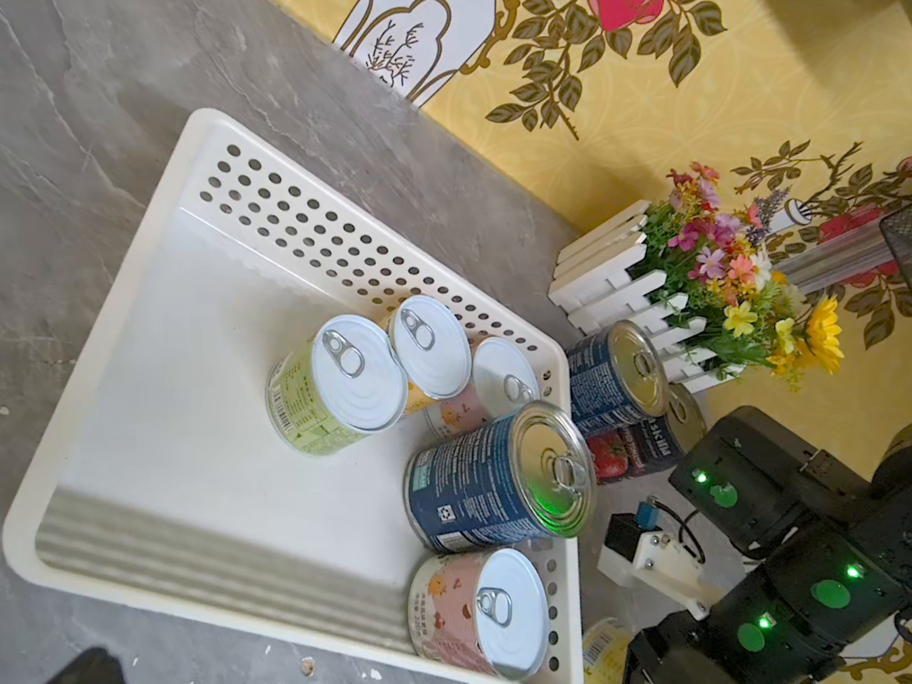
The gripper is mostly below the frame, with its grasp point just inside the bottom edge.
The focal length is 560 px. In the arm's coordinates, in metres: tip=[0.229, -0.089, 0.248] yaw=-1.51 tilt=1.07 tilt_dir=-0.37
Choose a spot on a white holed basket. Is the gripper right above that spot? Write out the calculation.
White holed basket: at (173, 513)
Where the gripper would land: (75, 668)
Error right in the image ≈ 0.036 m
Error up in the image ≈ 0.074 m
Image right, in the arm's axes = (cos(yaw), sin(yaw)) = (cos(-1.51), sin(-1.51)) = (0.061, -0.998)
Image up, in the arm's axes = (-sin(yaw), cos(yaw)) = (0.998, 0.061)
Move = error right × image right + error up × image up = 0.036 × (0.061, -0.998) + 0.074 × (0.998, 0.061) = (0.076, -0.031) m
New position = tip + move = (0.229, -0.089) + (0.076, -0.031) = (0.305, -0.120) m
Distance to move = √(0.076² + (-0.031)²) = 0.082 m
Lined up (within 0.02 m)? 0.082 ≥ 0.02, so no
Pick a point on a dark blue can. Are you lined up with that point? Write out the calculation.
Dark blue can: at (613, 364)
Where the gripper would land: (75, 668)
Error right in the image ≈ 0.350 m
Error up in the image ≈ 0.211 m
Image right, in the arm's axes = (cos(yaw), sin(yaw)) = (cos(-1.51), sin(-1.51)) = (0.061, -0.998)
Image up, in the arm's axes = (-sin(yaw), cos(yaw)) = (0.998, 0.061)
Move = error right × image right + error up × image up = 0.350 × (0.061, -0.998) + 0.211 × (0.998, 0.061) = (0.232, -0.336) m
New position = tip + move = (0.229, -0.089) + (0.232, -0.336) = (0.461, -0.425) m
Distance to move = √(0.232² + (-0.336)²) = 0.408 m
Lined up (within 0.02 m)? 0.408 ≥ 0.02, so no
